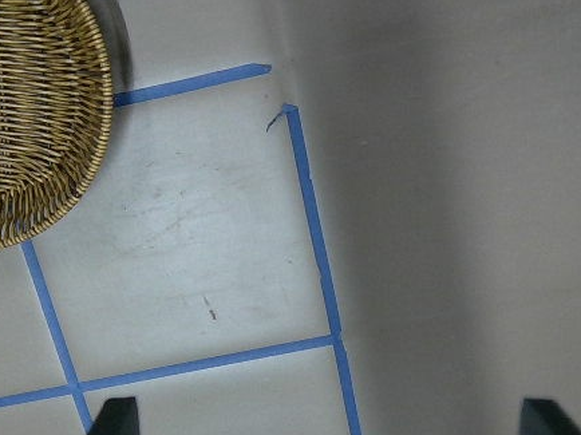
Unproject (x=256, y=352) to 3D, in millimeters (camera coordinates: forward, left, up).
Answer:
(544, 30, -117)

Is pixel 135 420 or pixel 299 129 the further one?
pixel 299 129

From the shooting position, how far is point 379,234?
0.514 meters

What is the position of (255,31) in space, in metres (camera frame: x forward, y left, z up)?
(0.463, 0.026, 0.138)

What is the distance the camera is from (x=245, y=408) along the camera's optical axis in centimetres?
56.0

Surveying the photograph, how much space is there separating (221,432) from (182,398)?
4.9cm

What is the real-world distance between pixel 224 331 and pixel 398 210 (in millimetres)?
179

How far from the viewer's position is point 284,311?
0.532 meters

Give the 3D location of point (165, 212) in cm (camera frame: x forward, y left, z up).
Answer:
(50.4, 10.1, 0.4)

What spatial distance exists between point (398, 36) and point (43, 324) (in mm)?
375

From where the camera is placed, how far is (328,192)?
0.502 metres

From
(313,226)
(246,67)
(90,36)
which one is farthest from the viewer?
(313,226)

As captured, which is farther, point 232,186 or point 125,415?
point 232,186

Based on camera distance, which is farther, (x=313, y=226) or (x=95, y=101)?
(x=313, y=226)

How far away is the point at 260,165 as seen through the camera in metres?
0.494

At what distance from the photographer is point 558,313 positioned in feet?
1.769

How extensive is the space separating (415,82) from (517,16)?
0.086m

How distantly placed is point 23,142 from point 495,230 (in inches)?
15.06

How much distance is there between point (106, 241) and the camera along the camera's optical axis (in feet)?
1.675

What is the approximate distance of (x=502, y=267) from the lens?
52.5 centimetres

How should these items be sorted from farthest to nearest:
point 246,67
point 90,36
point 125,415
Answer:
1. point 246,67
2. point 90,36
3. point 125,415

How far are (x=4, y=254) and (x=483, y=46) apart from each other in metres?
0.416

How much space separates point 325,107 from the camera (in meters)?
0.482
